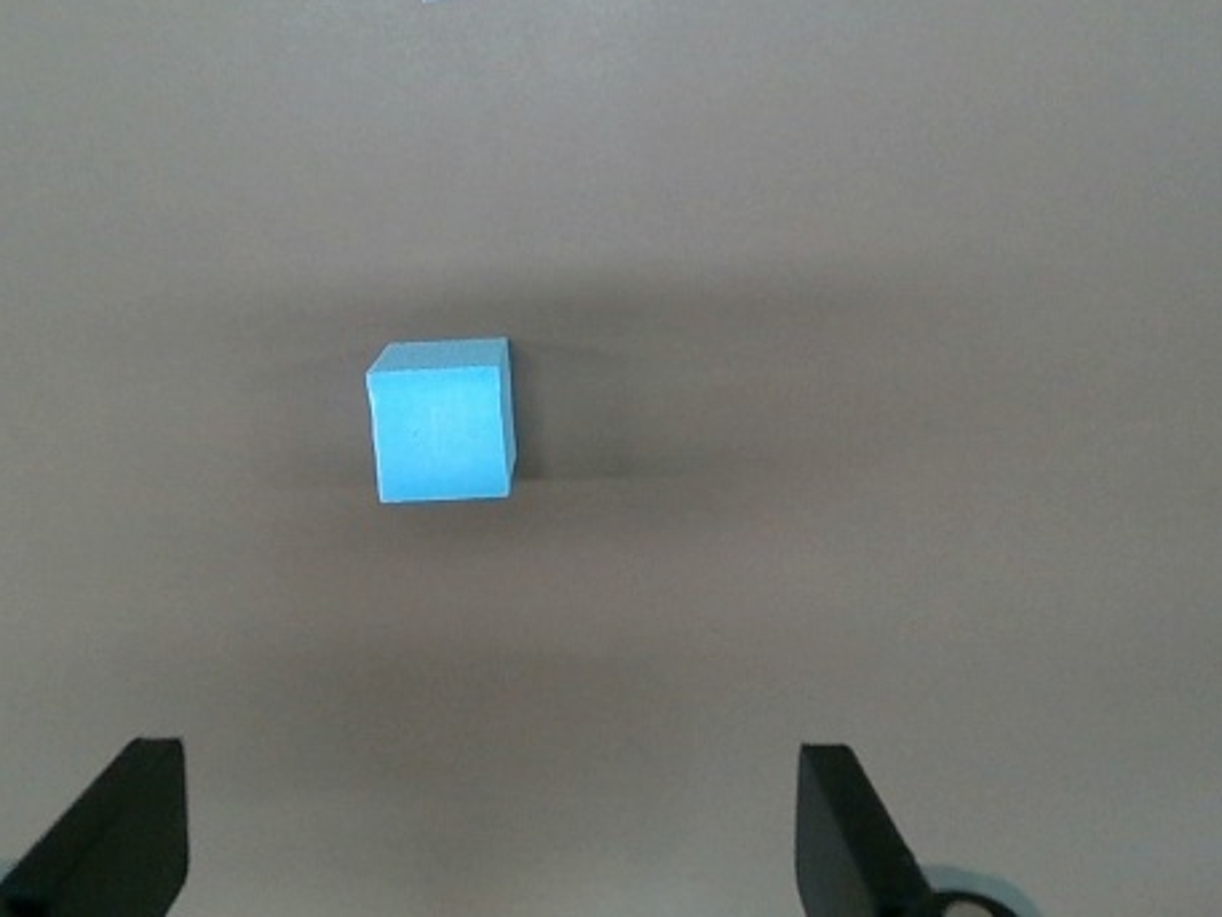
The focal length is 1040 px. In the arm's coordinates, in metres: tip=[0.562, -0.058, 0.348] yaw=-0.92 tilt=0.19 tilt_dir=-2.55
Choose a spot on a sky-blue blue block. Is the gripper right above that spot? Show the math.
Sky-blue blue block: pixel (437, 394)
Where the gripper would land: (547, 298)
Error right in the picture ≈ -0.047 m
Error up in the picture ≈ -0.027 m
Picture right, in the arm's axes = (cos(yaw), sin(yaw)) = (cos(-0.92), sin(-0.92)) = (0.606, -0.796)
Picture up, in the arm's axes = (-sin(yaw), cos(yaw)) = (0.796, 0.606)
Move = error right × picture right + error up × picture up = -0.047 × (0.606, -0.796) + (-0.027) × (0.796, 0.606) = (-0.050, 0.021) m
Goal = tip + move = (0.562, -0.058) + (-0.050, 0.021) = (0.512, -0.037) m
Distance to move = √((-0.050)² + 0.021²) = 0.054 m
Lined up (within 0.02 m)? 0.054 ≥ 0.02, so no
